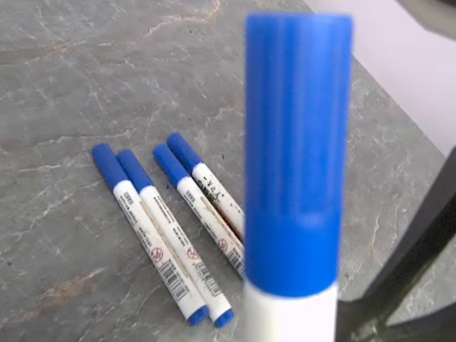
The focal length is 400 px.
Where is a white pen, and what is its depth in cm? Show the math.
Position in the image: (177, 282)
Endpoints: (97, 146), (201, 321)
Span in the image = sqrt((201 - 97)^2 + (321 - 146)^2) = 204 px
Physical span ≈ 13.6 cm
Depth = focal length * physical span / span in the image = 400 * 13.6 / 204 = 26.7 cm
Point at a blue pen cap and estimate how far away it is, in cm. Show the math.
Position in the image: (125, 156)
Endpoints: (121, 151), (145, 187)
Span in the image = sqrt((145 - 121)^2 + (187 - 151)^2) = 43 px
Physical span ≈ 3.2 cm
Depth = focal length * physical span / span in the image = 400 * 3.2 / 43 = 29.8 cm
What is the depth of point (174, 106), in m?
0.373
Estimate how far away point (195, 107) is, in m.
0.387
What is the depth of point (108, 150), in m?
0.290
